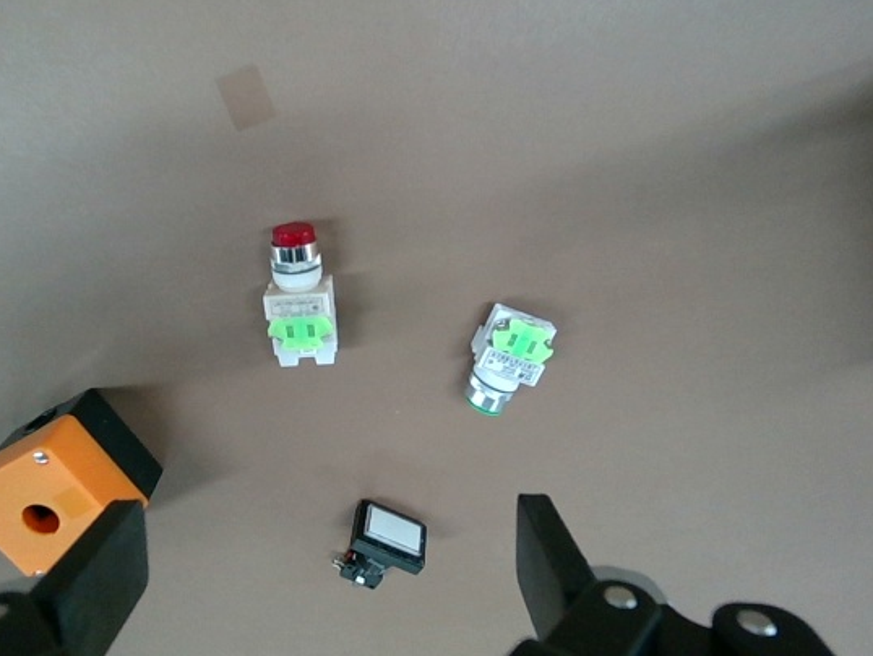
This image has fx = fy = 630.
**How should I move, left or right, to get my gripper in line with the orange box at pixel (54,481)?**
For the orange box at pixel (54,481), it's left.

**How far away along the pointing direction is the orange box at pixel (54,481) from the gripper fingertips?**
Roughly 0.18 m ahead of the tips.

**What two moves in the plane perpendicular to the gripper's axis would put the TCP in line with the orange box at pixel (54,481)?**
Move 0.17 m left and 0.07 m down.

